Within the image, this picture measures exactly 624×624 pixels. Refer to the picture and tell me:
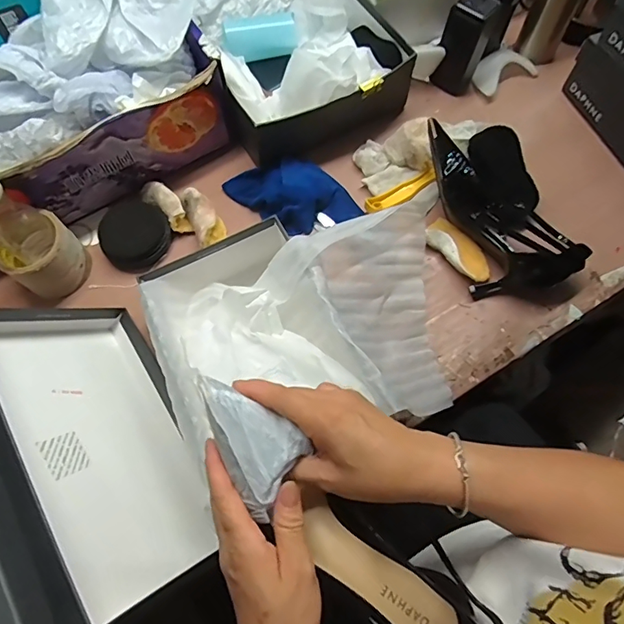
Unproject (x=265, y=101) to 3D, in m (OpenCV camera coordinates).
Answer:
(-0.064, -0.293, 0.635)

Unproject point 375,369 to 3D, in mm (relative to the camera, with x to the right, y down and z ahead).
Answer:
(63, 57, 470)

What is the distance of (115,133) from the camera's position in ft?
1.827

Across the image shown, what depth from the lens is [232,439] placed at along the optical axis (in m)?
0.333

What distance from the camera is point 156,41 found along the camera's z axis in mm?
554

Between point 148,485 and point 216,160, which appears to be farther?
point 216,160

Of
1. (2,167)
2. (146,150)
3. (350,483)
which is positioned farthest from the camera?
(146,150)

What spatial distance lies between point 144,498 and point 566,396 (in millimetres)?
736

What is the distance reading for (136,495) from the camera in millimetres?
468

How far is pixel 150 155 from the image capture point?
616 millimetres

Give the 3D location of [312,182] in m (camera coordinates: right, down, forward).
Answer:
(0.001, -0.177, 0.630)

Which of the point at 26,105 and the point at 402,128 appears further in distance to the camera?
the point at 402,128

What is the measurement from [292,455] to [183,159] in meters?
0.485

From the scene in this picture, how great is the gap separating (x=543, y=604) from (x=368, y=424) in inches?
5.61

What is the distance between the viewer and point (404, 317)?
56.8 cm

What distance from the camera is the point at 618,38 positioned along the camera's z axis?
59.4 cm

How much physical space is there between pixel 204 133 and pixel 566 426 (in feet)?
2.496

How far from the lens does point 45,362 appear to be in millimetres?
493

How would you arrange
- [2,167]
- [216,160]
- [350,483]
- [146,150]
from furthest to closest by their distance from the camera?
[216,160]
[146,150]
[2,167]
[350,483]

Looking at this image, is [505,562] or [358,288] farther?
[358,288]

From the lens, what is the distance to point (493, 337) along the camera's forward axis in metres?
0.576

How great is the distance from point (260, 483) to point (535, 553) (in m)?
0.197

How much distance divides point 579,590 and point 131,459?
0.404m
